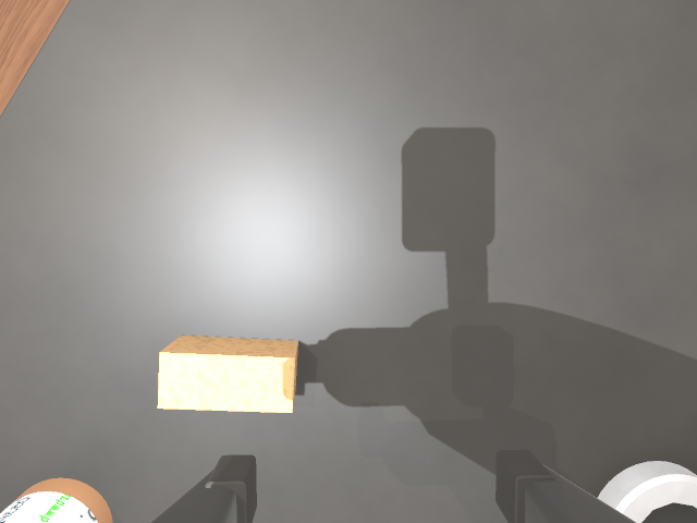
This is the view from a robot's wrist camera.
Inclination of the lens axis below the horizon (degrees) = 84
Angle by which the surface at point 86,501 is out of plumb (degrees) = 1
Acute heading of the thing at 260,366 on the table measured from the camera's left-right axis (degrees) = 4
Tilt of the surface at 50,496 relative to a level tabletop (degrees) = 89
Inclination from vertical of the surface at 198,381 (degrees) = 90
